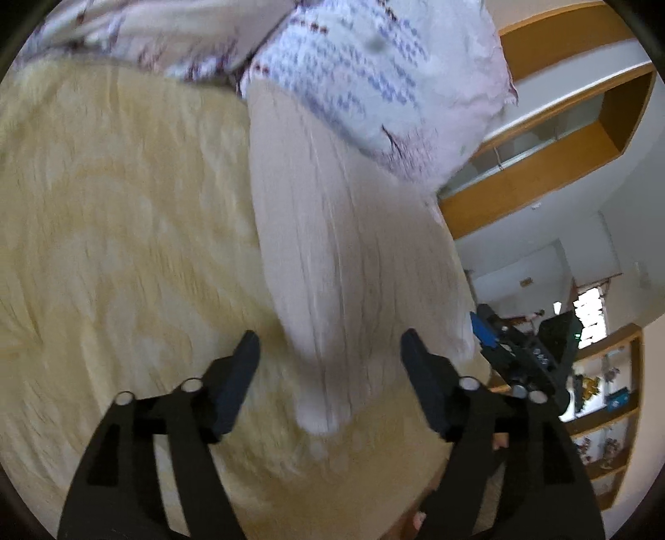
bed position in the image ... (x=124, y=228)
